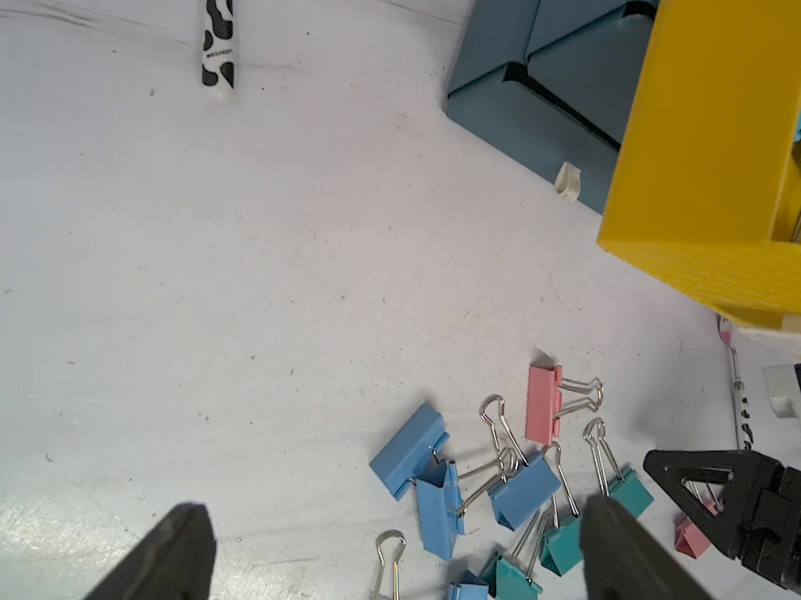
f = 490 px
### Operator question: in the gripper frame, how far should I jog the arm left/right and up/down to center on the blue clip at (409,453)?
1.7 centimeters to the right and 15.5 centimeters down

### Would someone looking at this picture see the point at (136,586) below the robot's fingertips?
yes

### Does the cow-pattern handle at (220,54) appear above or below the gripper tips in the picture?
above

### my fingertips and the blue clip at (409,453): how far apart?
21.7 centimeters

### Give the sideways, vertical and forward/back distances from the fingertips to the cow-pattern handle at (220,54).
8.3 centimeters to the left, 5.6 centimeters up and 20.3 centimeters forward

